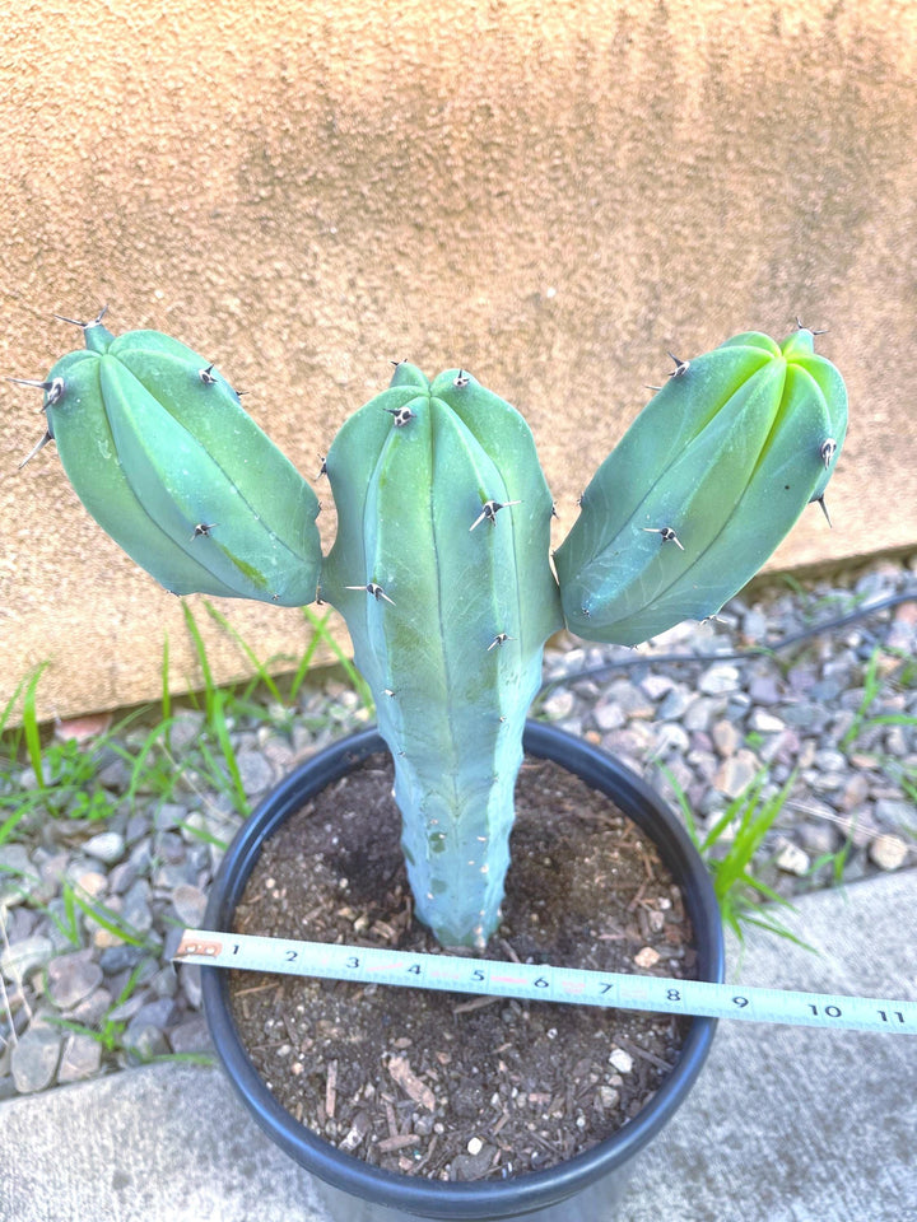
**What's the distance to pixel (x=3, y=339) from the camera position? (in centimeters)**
about 60.0 centimeters

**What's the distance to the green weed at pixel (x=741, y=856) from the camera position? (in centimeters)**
about 60.0 centimeters

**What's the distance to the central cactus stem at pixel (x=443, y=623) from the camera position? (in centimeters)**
about 38.9 centimeters

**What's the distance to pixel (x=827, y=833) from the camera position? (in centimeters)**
about 70.5 centimeters

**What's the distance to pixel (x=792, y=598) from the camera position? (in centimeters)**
about 87.6 centimeters

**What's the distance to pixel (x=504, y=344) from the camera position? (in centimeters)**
about 68.5 centimeters

